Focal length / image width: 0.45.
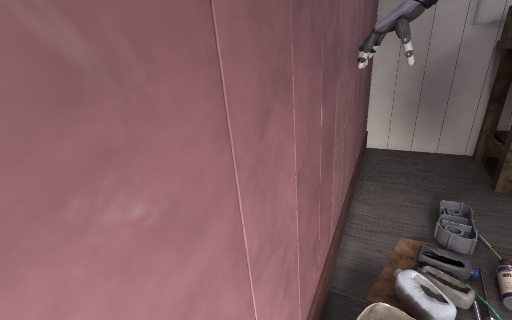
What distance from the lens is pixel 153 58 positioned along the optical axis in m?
0.161

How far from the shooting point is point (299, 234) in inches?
21.30

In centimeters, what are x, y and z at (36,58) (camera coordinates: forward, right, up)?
(10.8, -10.0, 4.6)

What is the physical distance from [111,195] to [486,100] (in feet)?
8.188

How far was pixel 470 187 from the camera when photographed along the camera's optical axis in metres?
1.556

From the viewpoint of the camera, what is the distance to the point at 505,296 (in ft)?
2.781

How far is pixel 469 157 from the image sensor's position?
1.942m

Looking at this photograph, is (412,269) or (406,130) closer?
(412,269)

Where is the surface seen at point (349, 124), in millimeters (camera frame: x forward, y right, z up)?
(1110, 435, 165)

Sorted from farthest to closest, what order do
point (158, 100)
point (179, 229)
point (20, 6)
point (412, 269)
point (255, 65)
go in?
1. point (412, 269)
2. point (255, 65)
3. point (179, 229)
4. point (158, 100)
5. point (20, 6)

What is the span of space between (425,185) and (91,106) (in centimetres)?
195.7

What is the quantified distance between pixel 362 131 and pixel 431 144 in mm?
731

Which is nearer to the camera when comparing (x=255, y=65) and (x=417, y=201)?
(x=255, y=65)

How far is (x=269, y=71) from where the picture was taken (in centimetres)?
31.8

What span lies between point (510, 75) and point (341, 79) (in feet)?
5.390

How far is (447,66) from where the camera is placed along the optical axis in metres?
1.817

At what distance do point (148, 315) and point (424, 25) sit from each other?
2377 mm

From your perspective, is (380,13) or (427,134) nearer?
(380,13)

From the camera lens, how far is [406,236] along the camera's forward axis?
121.5 centimetres

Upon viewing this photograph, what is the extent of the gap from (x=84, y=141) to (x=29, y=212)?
0.135 feet

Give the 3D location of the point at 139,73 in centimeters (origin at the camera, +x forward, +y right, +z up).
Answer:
(15.3, -7.5, 5.6)

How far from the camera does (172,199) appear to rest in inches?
7.49

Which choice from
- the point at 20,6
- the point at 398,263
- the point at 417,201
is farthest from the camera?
the point at 417,201
